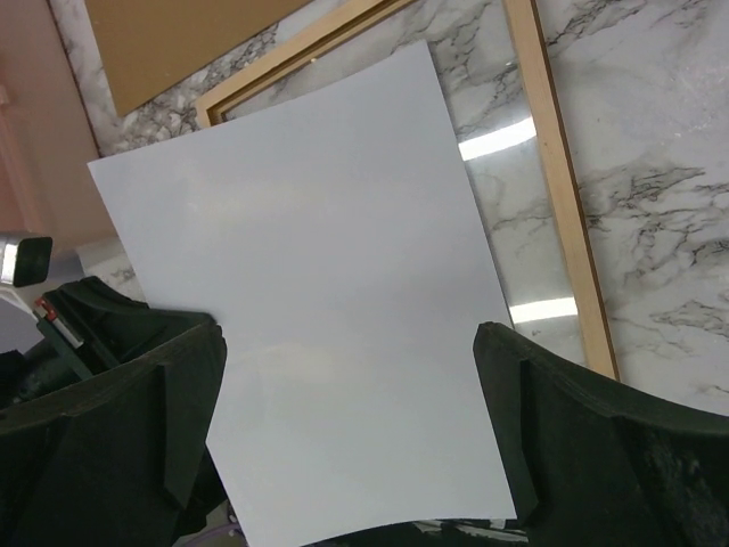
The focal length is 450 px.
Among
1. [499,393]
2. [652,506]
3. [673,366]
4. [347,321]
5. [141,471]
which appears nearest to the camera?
[652,506]

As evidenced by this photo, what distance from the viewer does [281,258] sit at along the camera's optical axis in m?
0.39

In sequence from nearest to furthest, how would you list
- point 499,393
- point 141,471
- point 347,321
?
point 141,471 < point 499,393 < point 347,321

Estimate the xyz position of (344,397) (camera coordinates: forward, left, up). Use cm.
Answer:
(40.2, 2.1, -10.9)

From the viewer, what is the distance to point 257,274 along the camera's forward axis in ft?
1.28

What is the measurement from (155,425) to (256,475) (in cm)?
35.6

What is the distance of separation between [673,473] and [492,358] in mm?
78

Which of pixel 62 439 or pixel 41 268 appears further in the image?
pixel 41 268

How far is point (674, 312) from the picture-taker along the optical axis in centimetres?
30.0

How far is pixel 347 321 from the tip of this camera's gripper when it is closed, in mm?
244

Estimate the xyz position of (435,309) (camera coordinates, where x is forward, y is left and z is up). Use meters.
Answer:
(0.374, -0.057, -0.028)

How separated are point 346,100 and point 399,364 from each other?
22.6cm

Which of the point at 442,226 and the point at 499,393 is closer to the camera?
the point at 499,393

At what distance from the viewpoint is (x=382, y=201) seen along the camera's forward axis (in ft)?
1.22

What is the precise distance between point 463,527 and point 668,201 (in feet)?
1.13

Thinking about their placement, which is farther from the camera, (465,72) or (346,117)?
(346,117)

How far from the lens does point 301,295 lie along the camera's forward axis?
1.287ft

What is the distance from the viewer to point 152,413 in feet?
0.33

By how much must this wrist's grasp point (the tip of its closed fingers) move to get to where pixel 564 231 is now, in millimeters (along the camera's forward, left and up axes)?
(158, -142, 50)

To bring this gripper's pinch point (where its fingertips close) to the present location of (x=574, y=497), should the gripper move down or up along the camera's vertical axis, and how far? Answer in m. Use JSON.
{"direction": "down", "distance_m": 0.021}

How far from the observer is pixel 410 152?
36.0 centimetres

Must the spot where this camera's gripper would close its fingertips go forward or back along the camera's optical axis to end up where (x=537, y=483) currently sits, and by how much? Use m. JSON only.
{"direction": "back", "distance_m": 0.049}

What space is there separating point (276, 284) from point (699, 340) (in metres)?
0.32

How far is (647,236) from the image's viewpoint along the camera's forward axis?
29.8cm

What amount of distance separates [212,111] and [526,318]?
1.212 ft

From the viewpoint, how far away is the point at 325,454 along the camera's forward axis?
0.41 m

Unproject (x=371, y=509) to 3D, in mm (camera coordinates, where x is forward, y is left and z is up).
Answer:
(417, -4, -220)
